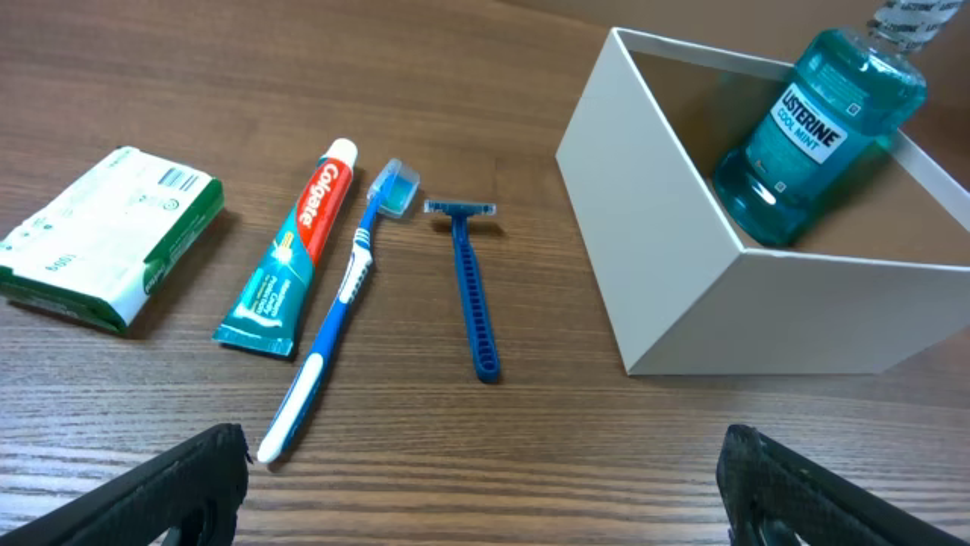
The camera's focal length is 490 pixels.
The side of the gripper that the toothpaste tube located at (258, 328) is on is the left.
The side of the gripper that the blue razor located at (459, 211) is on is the left.
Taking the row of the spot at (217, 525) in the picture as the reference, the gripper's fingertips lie above it.
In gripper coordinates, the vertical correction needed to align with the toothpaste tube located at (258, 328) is 47mm down.
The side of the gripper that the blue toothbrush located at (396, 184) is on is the left.
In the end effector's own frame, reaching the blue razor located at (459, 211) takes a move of 16mm left, 24mm down and 210mm forward.
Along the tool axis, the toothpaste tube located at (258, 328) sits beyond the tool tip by 117mm.
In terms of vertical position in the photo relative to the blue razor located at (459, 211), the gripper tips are further down.
